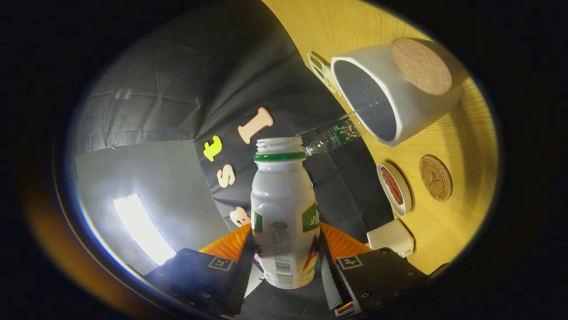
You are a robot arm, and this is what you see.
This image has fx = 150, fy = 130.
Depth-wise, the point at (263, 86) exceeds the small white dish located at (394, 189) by 474 millimeters.
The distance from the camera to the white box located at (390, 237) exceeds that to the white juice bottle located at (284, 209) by 245 millimeters.
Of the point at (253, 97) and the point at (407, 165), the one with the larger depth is the point at (253, 97).
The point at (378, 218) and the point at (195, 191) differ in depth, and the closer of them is the point at (378, 218).
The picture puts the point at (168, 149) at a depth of 1075 millimeters.
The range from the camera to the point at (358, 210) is 693 millimeters.
